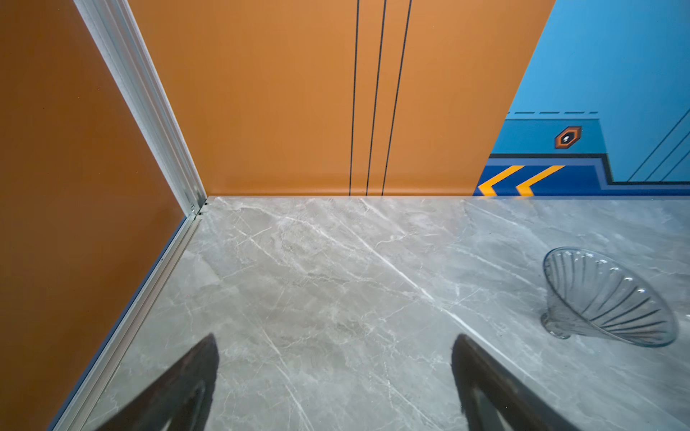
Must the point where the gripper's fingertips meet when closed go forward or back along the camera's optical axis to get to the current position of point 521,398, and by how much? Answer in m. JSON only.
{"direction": "back", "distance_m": 0.029}

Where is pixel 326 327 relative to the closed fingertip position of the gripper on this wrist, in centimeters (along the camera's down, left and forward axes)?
(9.1, 1.3, 22.0)

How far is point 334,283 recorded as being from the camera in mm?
360

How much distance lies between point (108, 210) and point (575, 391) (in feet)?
2.002

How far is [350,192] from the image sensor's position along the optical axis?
539mm

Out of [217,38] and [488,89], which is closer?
[217,38]

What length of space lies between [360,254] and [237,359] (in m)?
0.217

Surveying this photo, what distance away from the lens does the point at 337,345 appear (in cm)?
29.9

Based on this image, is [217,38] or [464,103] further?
[464,103]

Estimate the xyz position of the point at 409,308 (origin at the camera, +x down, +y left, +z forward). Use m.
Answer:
(0.126, -0.100, 0.332)

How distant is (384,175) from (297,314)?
315 mm

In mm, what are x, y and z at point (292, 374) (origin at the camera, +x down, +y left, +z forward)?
(175, 51, 277)

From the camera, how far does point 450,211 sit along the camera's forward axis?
476mm

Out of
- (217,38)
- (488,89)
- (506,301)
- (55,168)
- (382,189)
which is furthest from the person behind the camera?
(382,189)

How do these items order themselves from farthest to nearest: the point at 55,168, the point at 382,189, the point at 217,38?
the point at 382,189 → the point at 217,38 → the point at 55,168

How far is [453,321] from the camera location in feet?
1.050

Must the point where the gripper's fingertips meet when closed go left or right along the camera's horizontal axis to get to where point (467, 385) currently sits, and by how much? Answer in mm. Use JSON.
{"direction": "right", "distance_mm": 48}

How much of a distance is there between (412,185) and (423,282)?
0.228 metres

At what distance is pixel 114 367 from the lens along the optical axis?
283 millimetres

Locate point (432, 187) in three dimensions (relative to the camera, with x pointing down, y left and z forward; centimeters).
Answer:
(-4.7, -21.1, 53.3)

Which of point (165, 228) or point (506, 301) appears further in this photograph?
point (165, 228)

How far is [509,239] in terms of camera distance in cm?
42.2

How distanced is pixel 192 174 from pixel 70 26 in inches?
9.90

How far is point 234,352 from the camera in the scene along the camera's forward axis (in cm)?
29.3

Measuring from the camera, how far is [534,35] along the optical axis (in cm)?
36.2

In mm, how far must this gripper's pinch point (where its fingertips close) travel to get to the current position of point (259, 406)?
230
